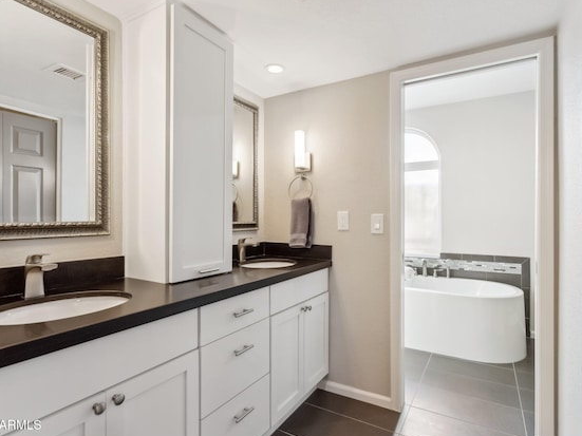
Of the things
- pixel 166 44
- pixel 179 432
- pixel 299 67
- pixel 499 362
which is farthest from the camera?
pixel 499 362

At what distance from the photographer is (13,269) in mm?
1224

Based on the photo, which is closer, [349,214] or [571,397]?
[571,397]

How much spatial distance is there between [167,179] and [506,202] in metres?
3.15

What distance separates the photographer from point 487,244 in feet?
10.3

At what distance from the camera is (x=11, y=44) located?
4.14ft

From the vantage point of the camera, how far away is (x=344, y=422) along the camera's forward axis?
182 centimetres

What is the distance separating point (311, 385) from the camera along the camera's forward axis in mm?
1976

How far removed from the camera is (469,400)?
2.00 metres

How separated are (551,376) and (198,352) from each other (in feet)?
5.71

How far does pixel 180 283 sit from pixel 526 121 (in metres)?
3.40

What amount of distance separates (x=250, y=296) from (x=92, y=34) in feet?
4.62

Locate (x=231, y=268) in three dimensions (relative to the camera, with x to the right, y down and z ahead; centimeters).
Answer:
(-33, 29, 180)

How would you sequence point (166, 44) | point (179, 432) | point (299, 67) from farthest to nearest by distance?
point (299, 67) → point (166, 44) → point (179, 432)

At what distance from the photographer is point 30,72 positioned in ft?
4.33

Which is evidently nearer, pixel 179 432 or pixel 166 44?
pixel 179 432

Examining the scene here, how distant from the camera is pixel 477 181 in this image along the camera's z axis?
3.19 metres

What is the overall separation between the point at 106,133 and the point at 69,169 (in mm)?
236

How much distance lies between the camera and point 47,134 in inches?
53.0

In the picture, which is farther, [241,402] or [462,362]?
[462,362]

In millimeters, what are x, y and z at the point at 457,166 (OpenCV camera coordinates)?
(1799, -557, 3306)

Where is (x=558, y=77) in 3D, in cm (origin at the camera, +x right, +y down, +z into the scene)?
(134, -71, 153)

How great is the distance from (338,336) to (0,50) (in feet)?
7.41
